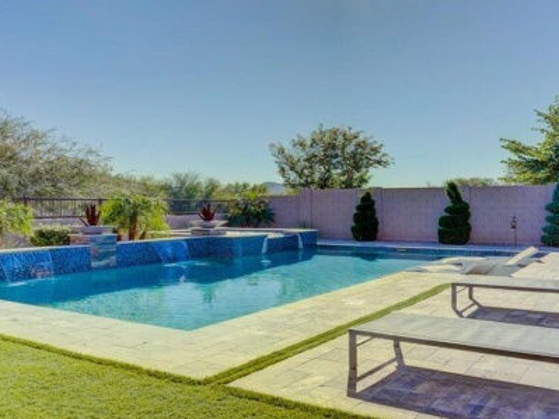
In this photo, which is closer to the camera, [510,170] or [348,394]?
[348,394]

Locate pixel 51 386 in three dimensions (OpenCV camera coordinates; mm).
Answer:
(-1698, 1316, 3772)

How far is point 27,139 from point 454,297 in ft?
62.1

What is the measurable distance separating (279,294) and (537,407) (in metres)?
5.88

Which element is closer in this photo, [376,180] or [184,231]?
[184,231]

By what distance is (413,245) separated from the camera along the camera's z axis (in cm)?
1643

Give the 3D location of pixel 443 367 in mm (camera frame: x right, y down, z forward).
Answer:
(1368, 1318, 4159)

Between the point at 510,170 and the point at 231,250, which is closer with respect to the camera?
the point at 231,250

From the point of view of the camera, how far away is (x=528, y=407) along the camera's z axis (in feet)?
11.0

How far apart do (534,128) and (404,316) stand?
61.9ft

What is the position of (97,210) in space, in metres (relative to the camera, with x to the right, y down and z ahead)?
(-4.54, 0.04, 12.62)

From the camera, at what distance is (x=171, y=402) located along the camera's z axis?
134 inches

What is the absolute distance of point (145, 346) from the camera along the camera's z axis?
486 centimetres

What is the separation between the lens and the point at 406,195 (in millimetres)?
18688

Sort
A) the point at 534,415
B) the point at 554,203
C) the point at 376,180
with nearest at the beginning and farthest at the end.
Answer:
the point at 534,415
the point at 554,203
the point at 376,180

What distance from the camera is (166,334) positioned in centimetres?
535

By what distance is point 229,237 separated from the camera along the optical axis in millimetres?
14873

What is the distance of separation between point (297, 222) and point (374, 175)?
30.5ft

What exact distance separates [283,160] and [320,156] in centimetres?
216

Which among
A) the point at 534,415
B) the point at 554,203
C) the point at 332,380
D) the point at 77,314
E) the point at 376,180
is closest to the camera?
the point at 534,415

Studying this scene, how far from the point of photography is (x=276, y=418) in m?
3.16

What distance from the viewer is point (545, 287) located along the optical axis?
5.98 meters

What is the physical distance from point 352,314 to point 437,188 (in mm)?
13082
